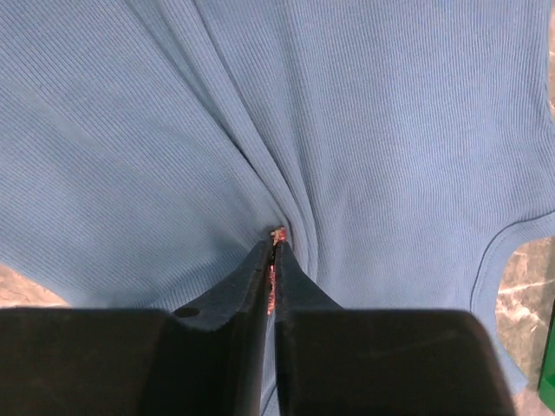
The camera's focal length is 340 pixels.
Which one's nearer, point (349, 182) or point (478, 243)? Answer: point (349, 182)
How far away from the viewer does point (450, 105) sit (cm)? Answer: 17.6
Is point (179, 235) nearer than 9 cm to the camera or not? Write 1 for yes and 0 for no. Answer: 0
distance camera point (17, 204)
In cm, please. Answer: 13.2
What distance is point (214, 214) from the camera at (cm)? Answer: 15.8
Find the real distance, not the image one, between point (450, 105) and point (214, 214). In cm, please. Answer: 13.3
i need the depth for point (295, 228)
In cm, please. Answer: 17.2
